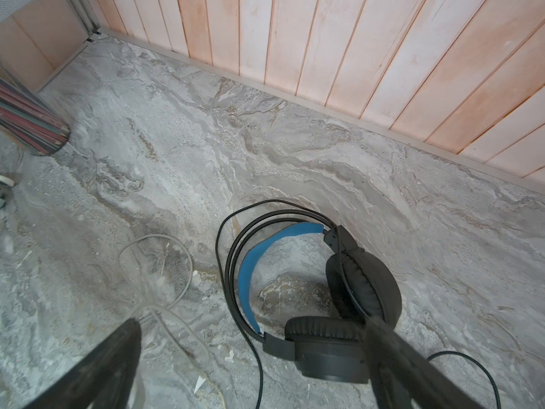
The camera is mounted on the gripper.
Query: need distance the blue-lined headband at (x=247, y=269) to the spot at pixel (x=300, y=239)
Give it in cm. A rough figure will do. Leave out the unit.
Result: 10
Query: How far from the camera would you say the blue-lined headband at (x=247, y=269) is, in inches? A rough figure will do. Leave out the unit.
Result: 13
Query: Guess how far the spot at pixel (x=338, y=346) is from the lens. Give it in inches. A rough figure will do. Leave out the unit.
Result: 10
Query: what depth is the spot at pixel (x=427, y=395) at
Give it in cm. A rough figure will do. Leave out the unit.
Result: 7
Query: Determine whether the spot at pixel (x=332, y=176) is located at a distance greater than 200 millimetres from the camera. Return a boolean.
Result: True
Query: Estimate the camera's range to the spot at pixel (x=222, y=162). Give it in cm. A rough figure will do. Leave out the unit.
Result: 42
